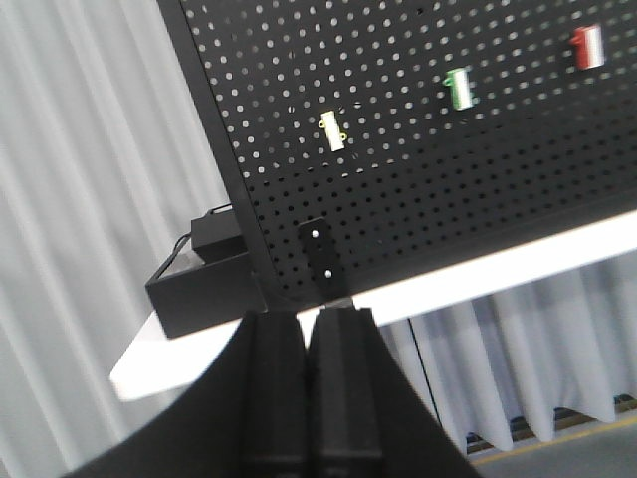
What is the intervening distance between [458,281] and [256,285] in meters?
0.216

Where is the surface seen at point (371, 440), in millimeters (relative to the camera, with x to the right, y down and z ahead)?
(9, 33, 73)

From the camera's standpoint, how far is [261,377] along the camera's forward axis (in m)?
0.090

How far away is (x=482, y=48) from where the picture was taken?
47.5 cm

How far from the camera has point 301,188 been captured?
1.642 ft

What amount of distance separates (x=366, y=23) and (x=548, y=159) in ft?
0.742

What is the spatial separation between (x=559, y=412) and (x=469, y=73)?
4.087 feet

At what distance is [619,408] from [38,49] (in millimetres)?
1732

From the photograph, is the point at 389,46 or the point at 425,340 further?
the point at 425,340

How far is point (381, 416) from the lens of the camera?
0.259ft

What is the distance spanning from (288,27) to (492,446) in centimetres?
130.2

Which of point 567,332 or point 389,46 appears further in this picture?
point 567,332

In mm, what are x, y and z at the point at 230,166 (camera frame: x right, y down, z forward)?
(-77, -50, 486)

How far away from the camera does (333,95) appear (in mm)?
479

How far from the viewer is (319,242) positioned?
0.504m

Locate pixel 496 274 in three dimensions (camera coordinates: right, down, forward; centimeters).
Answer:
(18.9, 5.8, 49.7)

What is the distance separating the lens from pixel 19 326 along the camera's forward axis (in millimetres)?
1266

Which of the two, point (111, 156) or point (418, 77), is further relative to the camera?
point (111, 156)

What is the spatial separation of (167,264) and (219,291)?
103mm

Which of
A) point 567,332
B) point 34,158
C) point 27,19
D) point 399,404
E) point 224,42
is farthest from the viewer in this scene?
point 567,332

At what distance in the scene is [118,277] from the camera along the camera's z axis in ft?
4.011

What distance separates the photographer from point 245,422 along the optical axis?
7.8 centimetres

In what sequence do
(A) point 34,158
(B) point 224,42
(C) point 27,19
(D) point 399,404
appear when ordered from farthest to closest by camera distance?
(A) point 34,158, (C) point 27,19, (B) point 224,42, (D) point 399,404
